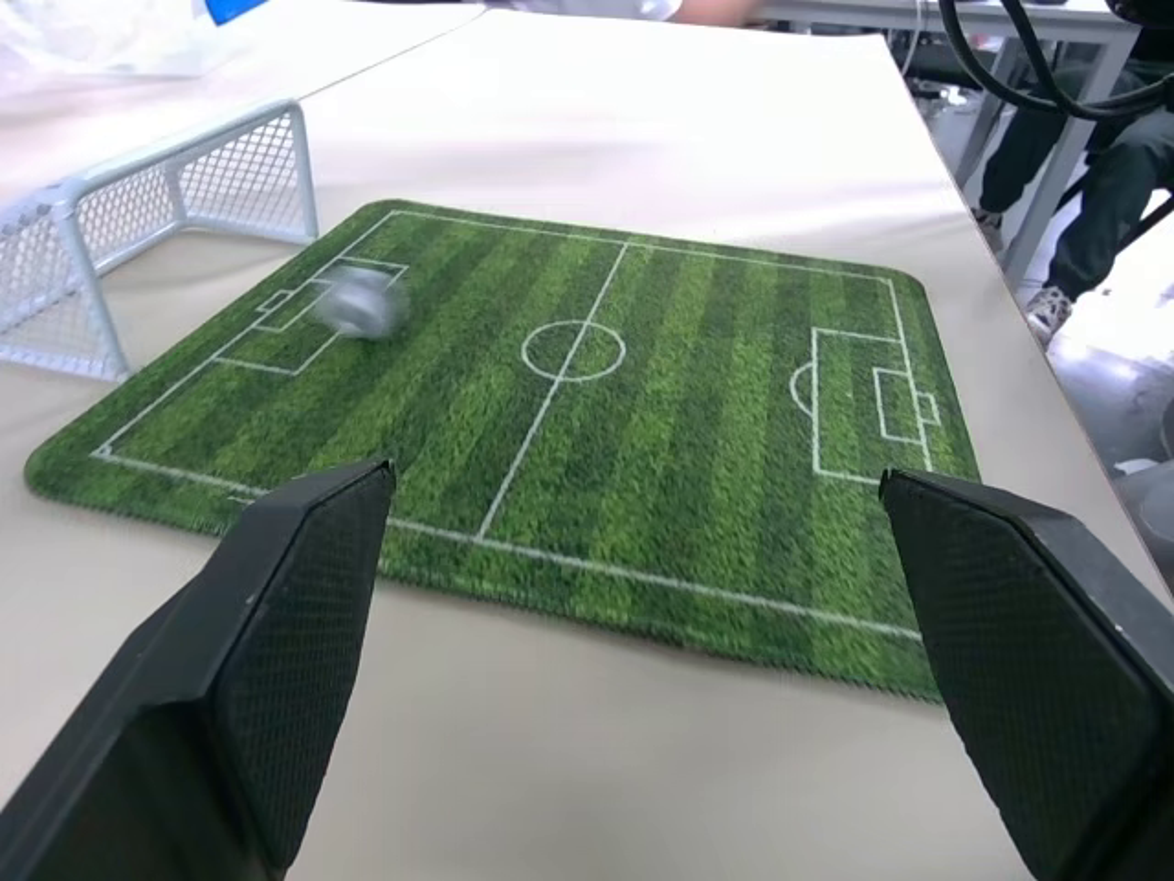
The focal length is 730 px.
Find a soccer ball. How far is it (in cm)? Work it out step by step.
Position in the image: (369, 301)
Opposite edges: (316, 297), (407, 308)
Size in pixels = √((407 − 316)² + (308 − 297)²) = 92 px
Real size ≈ 3.0 cm
Depth = focal length × real size ÷ size in pixels = 730 × 3.0 ÷ 92 = 23.8 cm
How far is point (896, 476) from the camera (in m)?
0.102
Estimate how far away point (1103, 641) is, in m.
0.062
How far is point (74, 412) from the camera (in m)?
0.201
